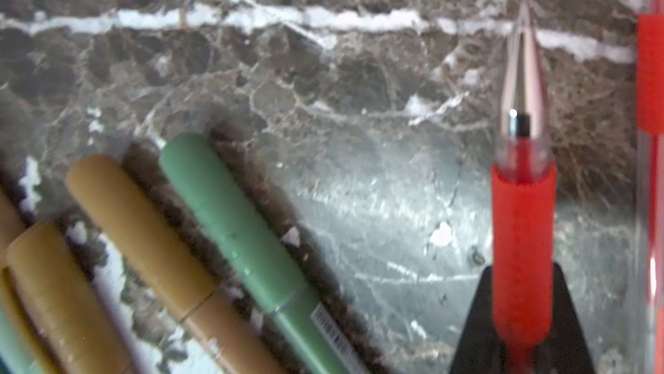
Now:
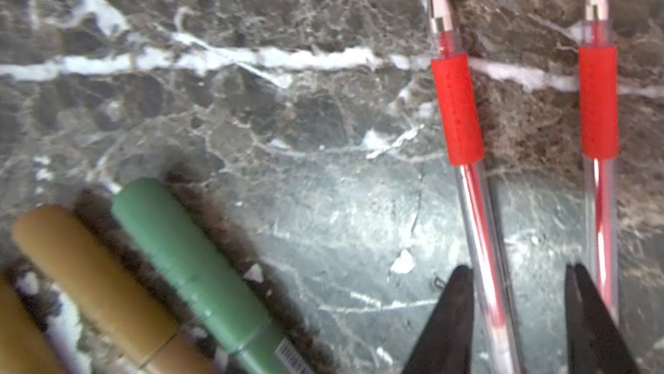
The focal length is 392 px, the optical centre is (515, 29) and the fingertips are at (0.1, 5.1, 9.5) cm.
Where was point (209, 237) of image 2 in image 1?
[249, 197]
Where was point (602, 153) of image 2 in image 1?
[659, 128]
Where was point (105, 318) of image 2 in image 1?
[148, 270]
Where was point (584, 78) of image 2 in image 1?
[643, 48]
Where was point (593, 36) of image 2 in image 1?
[655, 2]
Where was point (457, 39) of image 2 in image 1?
[506, 4]
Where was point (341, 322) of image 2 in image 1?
[376, 291]
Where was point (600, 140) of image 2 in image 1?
[659, 114]
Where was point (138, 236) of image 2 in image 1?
[182, 192]
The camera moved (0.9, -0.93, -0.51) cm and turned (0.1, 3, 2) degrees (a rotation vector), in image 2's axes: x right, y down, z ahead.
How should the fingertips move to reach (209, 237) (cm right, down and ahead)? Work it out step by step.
Same point in image 1: (249, 197)
Lens distortion: small, but non-square pixels can throw off triangulation
Depth ≈ 12.9 cm
Right of the camera ≈ -10.1 cm
Down from the camera ≈ 6.4 cm
From the fingertips = (right, down, depth) − fingertips = (-10.1, 6.4, 12.9) − (0.1, 5.1, 9.5) = (-10.2, 1.3, 3.4) cm
Would closing now pinch that exact spot? no
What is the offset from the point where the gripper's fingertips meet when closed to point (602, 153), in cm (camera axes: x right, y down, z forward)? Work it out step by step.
Same point in image 1: (659, 128)
Lens distortion: small
Corrected for the turn = (659, 128) rotated by (-0.1, -3, -2) degrees = (639, 122)
Disparity in x = 639 − 602 = 37 px
Pixels from centre = 639 − 515 = 124 px
Depth = (focal length × move right − pixels from centre × move ahead) ÷ disparity = (392 × 0.9 − 124 × (-0.51)) ÷ 37 = (352.8 − (-63.24)) ÷ 37 = 416.04 ÷ 37 = 11.2 cm
Right of the camera ≈ 2.5 cm
Down from the camera ≈ 3.3 cm
From the fingertips = (right, down, depth) − fingertips = (2.5, 3.3, 11.2) − (0.1, 5.1, 9.5) = (2.4, -1.8, 1.7) cm
Would closing now pinch that exact spot? no
